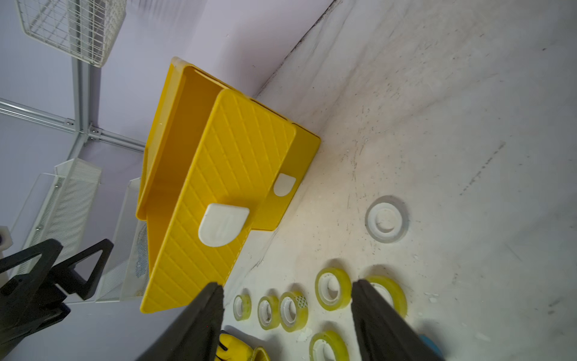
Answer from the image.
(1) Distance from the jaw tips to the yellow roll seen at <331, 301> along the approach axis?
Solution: 10.1 centimetres.
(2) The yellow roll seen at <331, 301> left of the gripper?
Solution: No.
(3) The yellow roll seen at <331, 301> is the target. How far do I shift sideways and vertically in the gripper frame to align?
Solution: Right: 5.8 centimetres, down: 15.9 centimetres.
